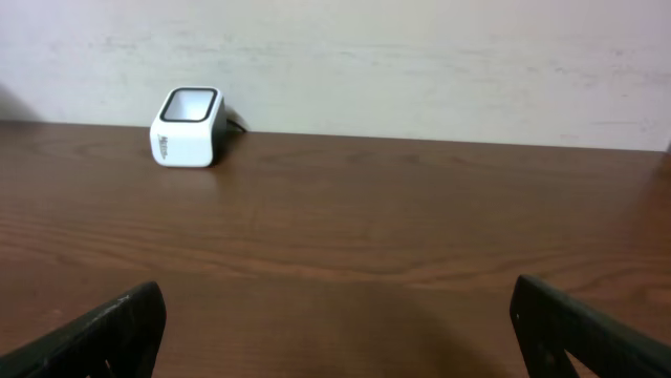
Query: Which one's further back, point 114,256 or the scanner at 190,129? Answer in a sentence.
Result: Of the pair point 114,256 and the scanner at 190,129, the one farther out is the scanner at 190,129.
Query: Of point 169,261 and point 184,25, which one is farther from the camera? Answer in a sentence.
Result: Seen from the camera, of point 184,25 and point 169,261 the further one is point 184,25.
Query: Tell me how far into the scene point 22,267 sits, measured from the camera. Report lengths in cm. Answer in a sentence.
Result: The distance between the lens and point 22,267 is 32.4 centimeters.
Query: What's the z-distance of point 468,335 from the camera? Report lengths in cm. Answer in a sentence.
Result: The distance from the camera to point 468,335 comes out to 27.1 centimeters.
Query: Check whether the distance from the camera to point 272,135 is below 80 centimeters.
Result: Yes
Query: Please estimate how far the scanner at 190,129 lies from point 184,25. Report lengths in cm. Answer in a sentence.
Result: The scanner at 190,129 and point 184,25 sit about 19.0 centimeters from each other.
